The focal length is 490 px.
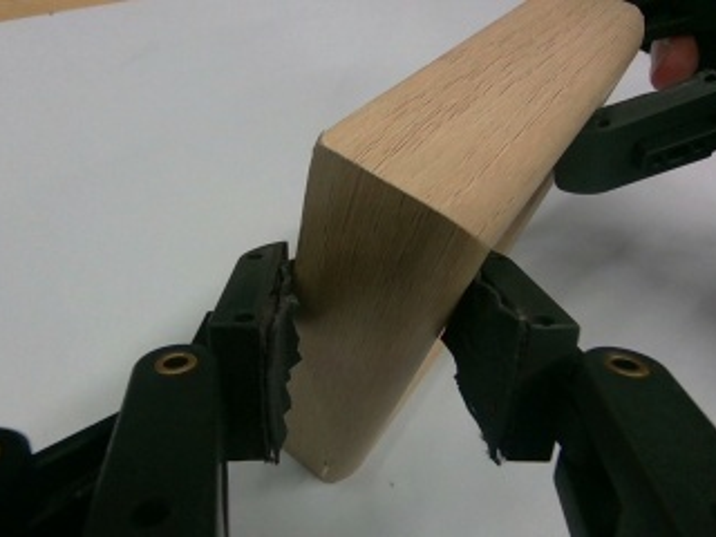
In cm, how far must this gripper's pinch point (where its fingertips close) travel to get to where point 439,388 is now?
9.0

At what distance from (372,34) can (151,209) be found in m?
0.243

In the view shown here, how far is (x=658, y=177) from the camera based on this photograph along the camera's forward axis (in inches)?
12.48

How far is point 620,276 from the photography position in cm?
25.1

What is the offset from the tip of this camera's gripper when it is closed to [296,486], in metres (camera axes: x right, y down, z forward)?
(-0.022, 0.063, 0.042)

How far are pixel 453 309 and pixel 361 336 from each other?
1.7cm

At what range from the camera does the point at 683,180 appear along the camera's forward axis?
0.320 m

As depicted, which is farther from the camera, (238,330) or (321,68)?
(321,68)

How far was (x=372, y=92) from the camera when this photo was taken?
32.0 centimetres

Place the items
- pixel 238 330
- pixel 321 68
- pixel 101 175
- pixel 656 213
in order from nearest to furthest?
pixel 238 330 < pixel 101 175 < pixel 656 213 < pixel 321 68

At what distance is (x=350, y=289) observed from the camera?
0.278ft

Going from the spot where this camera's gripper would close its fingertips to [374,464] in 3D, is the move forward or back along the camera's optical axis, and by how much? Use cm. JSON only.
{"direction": "forward", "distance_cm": 5.2}

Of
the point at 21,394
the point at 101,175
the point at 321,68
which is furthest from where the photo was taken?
the point at 321,68

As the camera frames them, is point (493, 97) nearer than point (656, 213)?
Yes

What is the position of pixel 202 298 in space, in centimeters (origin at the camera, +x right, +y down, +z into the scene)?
(-6.4, 1.2, 19.5)

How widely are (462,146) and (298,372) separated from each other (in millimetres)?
61

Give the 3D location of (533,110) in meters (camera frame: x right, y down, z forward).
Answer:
(0.033, -0.029, 0.093)

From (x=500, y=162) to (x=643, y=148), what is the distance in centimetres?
7.5

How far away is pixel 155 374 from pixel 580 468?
59 millimetres

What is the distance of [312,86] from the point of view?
0.312 m

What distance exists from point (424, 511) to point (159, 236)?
15.3cm

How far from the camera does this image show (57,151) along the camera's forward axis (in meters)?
0.233

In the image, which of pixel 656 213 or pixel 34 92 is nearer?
pixel 34 92

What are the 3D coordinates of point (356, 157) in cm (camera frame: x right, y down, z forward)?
(0.0, -1.7, 7.3)

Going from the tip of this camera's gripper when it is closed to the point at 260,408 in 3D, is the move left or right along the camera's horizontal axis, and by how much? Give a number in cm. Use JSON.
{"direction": "left", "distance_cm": 1.7}

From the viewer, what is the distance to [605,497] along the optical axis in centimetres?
6.3

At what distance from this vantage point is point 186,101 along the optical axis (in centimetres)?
27.8
